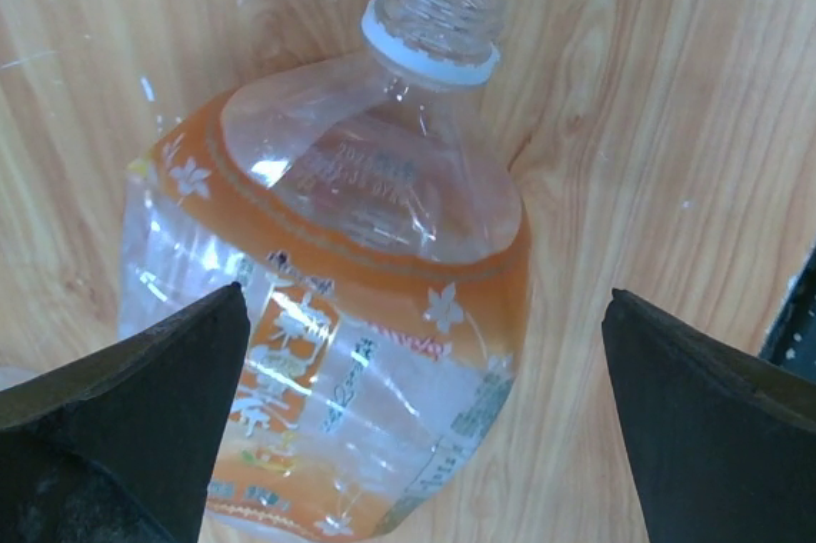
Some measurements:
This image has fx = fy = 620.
<question>In 3D, how far are the fingertips from the crumpled orange-labelled bottle at x=345, y=290 (cm)? Digits only.</question>
<answer>1.9</answer>
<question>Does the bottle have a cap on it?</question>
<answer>No, its threaded neck is bare, with only a white ring left around it.</answer>
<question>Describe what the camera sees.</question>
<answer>A crushed clear bottle with an orange label, white flower designs and printed characters lies on a wood-grain surface. Two dark gripper fingers reach in from the left and right, with the left one overlapping part of the bottle. A dark object with light specks is partly visible at the right edge.</answer>
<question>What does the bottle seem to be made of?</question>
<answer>It seems to be made of thin, clear plastic.</answer>
